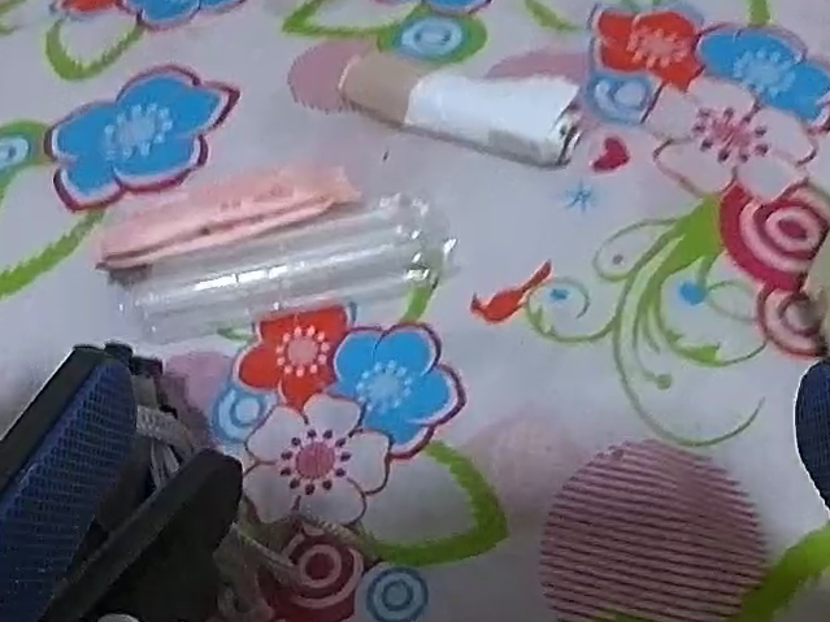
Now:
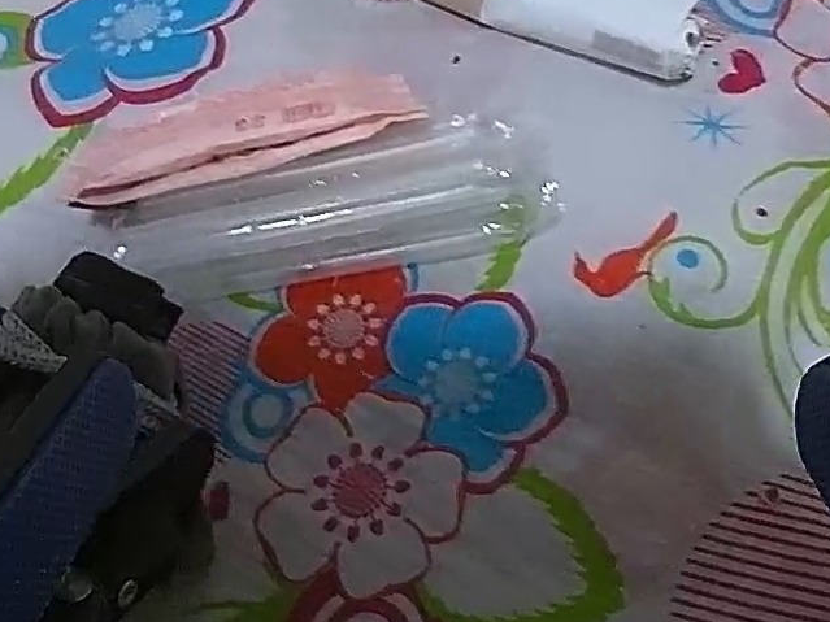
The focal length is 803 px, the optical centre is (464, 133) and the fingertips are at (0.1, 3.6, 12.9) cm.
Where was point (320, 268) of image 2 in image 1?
[284, 308]
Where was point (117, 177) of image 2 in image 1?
[130, 246]
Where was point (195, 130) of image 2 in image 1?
[188, 212]
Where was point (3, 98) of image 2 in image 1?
[30, 190]
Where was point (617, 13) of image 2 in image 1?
[508, 115]
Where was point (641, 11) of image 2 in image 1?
[526, 112]
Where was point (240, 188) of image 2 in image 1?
[224, 253]
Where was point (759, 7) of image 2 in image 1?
[630, 101]
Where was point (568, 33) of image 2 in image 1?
[470, 132]
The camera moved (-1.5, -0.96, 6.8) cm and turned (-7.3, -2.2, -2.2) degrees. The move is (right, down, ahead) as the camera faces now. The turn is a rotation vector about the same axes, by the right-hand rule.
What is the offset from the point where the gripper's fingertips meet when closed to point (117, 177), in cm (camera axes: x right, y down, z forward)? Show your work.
Match in image 1: (130, 246)
Lens distortion: too large to triangulate
Depth by eye ~ 18.3 cm
Right of the camera ~ -8.5 cm
Down from the camera ~ 1.1 cm
From the fingertips = (right, down, depth) - fingertips = (-8.5, 1.1, 18.3) - (0.1, 3.6, 12.9) = (-8.6, -2.5, 5.4) cm
If I closed now, would that point be between the fingertips? no
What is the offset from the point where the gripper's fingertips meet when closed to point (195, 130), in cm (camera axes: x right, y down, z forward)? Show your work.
Match in image 1: (188, 212)
Lens distortion: too large to triangulate
Depth by eye ~ 19.1 cm
Right of the camera ~ -6.7 cm
Down from the camera ~ -0.1 cm
From the fingertips = (right, down, depth) - fingertips = (-6.7, -0.1, 19.1) - (0.1, 3.6, 12.9) = (-6.8, -3.7, 6.2) cm
If I closed now, would that point be between the fingertips? no
